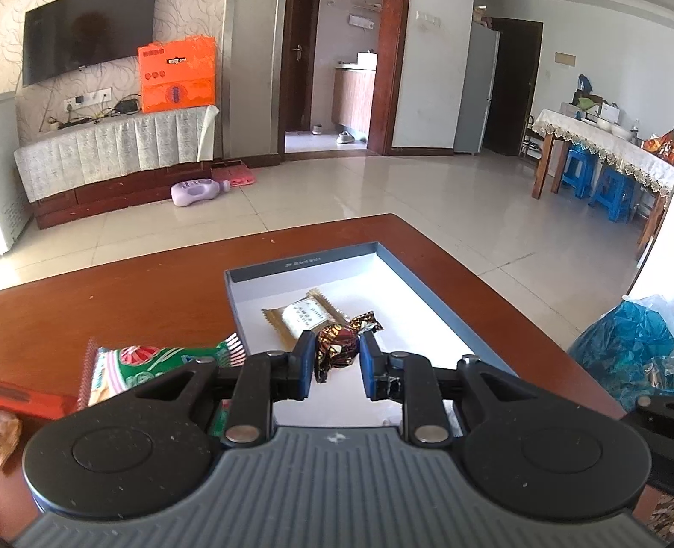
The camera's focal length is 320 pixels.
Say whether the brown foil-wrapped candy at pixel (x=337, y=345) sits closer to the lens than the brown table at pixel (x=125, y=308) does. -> Yes.
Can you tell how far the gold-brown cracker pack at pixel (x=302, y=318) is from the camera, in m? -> 0.256 meters.
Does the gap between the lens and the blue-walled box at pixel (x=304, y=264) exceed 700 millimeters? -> No.
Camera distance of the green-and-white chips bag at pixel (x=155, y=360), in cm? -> 16.2 centimeters.
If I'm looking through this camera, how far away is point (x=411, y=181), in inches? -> 81.7 inches.
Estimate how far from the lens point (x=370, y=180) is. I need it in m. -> 2.007 meters.
